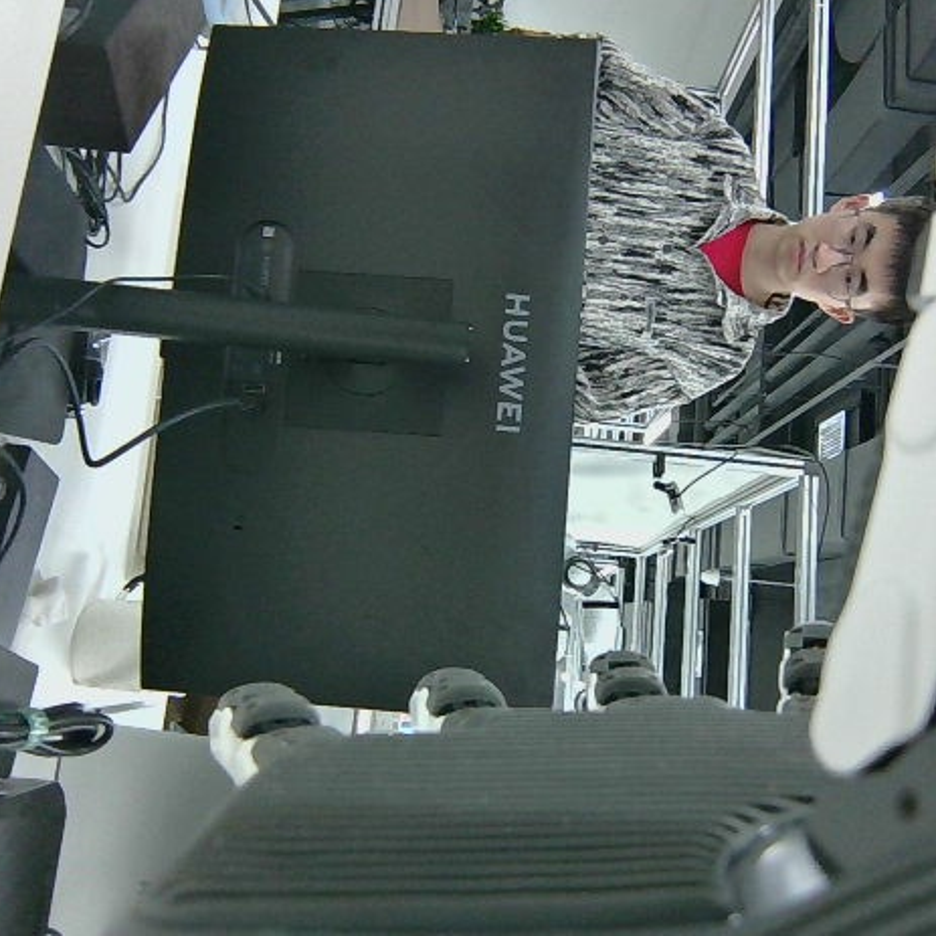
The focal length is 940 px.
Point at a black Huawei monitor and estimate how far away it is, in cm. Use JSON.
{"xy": [358, 530], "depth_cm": 69.8}
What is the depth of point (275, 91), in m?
0.739
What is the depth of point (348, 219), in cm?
72.2
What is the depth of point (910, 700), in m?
0.089
